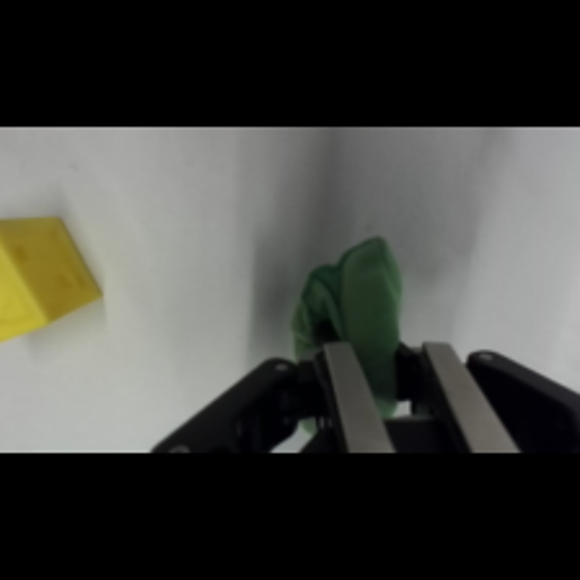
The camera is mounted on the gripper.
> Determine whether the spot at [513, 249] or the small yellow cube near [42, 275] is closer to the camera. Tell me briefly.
Should be the small yellow cube near [42, 275].
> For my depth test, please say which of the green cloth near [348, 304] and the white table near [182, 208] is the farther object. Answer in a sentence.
The white table lies farther out.
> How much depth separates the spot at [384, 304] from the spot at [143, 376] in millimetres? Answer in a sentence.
The gap is 92mm.
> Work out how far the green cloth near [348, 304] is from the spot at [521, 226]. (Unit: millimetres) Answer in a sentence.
I'd say 156mm.
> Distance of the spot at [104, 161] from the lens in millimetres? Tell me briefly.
Close to 181mm.
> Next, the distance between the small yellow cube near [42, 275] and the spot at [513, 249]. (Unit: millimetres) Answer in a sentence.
The distance is about 284mm.
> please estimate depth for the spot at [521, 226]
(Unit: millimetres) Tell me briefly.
205mm.
